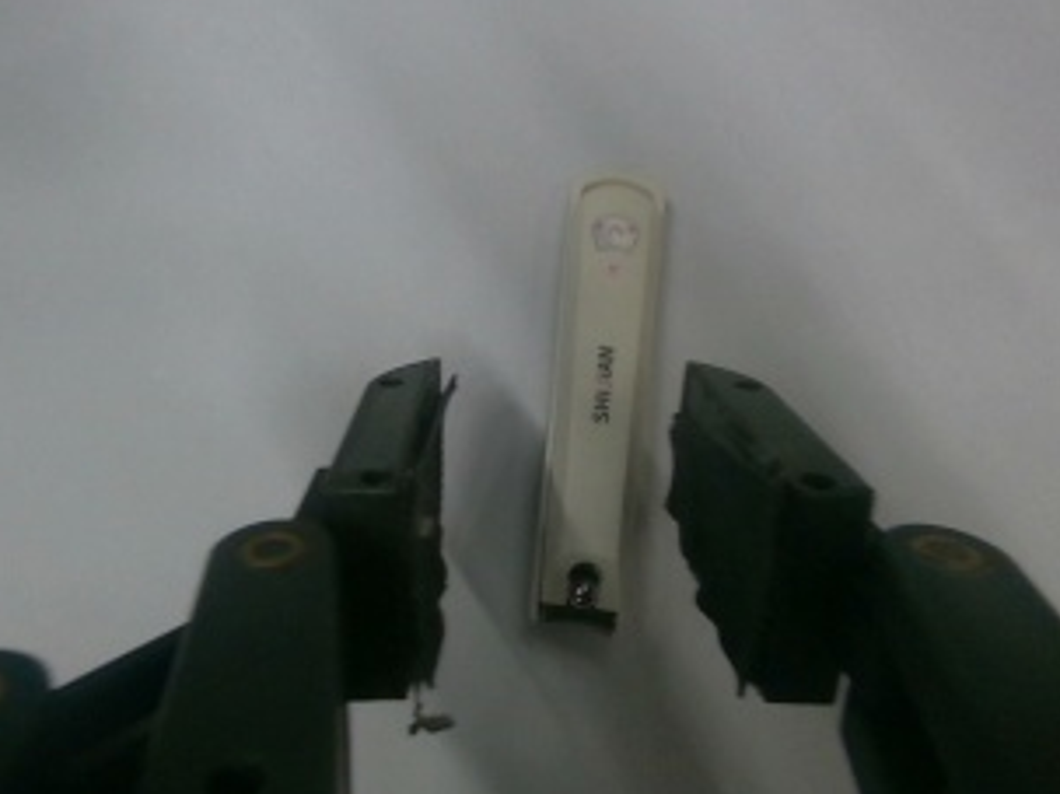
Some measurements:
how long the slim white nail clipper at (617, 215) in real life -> Looks like 73 millimeters.
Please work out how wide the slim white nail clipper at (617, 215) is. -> Just about 14 millimeters.
